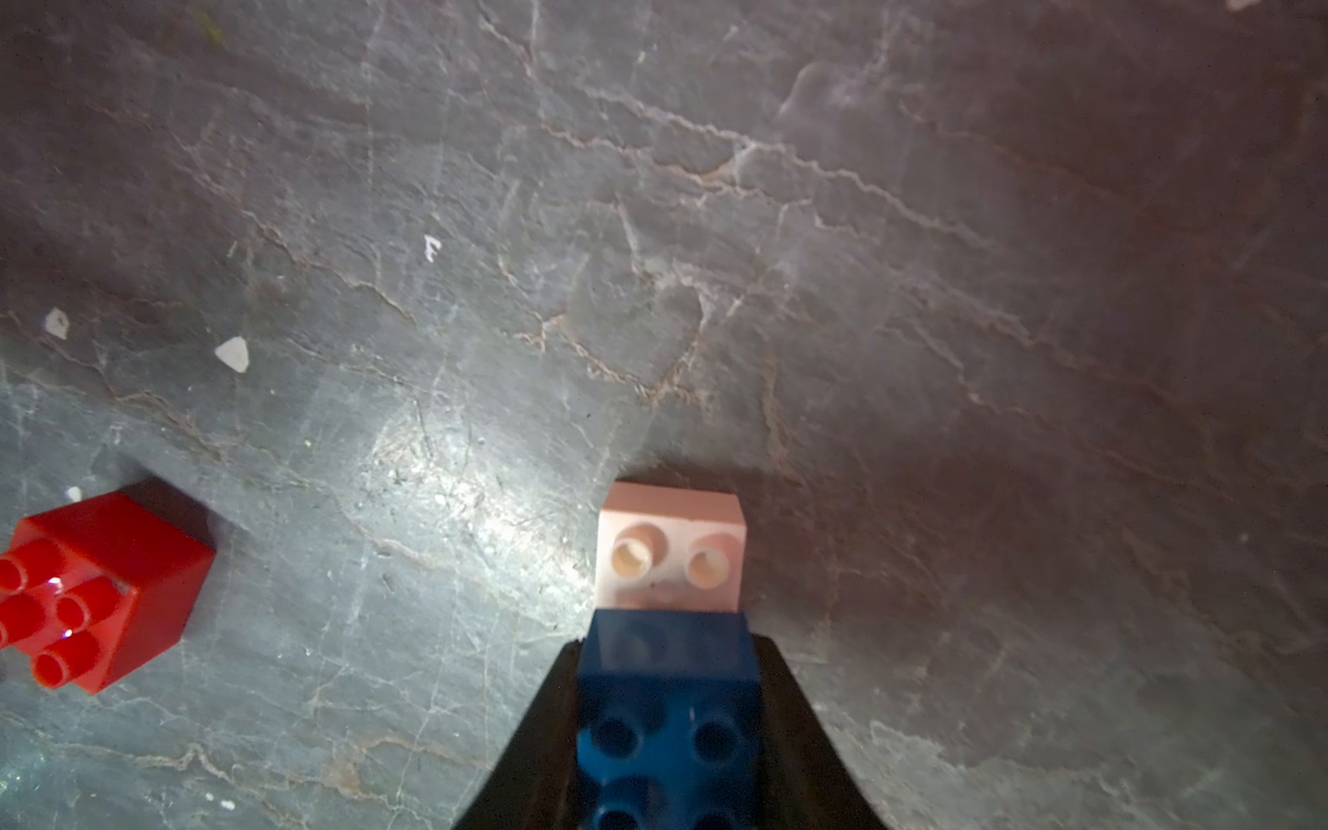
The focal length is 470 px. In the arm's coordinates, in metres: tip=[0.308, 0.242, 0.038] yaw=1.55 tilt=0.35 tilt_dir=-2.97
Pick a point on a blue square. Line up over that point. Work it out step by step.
Blue square: pixel (668, 719)
Where the gripper would land: (658, 672)
Error right in the picture: about 0.003 m
Error up in the picture: about 0.003 m
Picture right, in the arm's axes = (cos(yaw), sin(yaw)) = (cos(1.55), sin(1.55)) = (0.021, 1.000)
Picture up, in the arm's axes = (-sin(yaw), cos(yaw)) = (-1.000, 0.021)
Move = error right * picture right + error up * picture up = 0.003 * (0.021, 1.000) + 0.003 * (-1.000, 0.021) = (-0.003, 0.003) m
Target = tip + move = (0.308, 0.242) + (-0.003, 0.003) = (0.305, 0.245) m
Length of the move = sqrt((-0.003)^2 + 0.003^2) = 0.004 m
Lined up before moving (within 0.02 m)? 0.004 < 0.02, so yes
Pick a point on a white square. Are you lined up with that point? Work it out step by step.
White square: pixel (671, 546)
Where the gripper would land: (658, 672)
Error right in the picture: about 0.003 m
Error up in the picture: about 0.023 m
Picture right, in the arm's axes = (cos(yaw), sin(yaw)) = (cos(1.55), sin(1.55)) = (0.021, 1.000)
Picture up, in the arm's axes = (-sin(yaw), cos(yaw)) = (-1.000, 0.021)
Move = error right * picture right + error up * picture up = 0.003 * (0.021, 1.000) + 0.023 * (-1.000, 0.021) = (-0.023, 0.003) m
Target = tip + move = (0.308, 0.242) + (-0.023, 0.003) = (0.285, 0.245) m
Length of the move = sqrt((-0.023)^2 + 0.003^2) = 0.023 m
Lined up (within 0.02 m)? 0.023 >= 0.02, so no
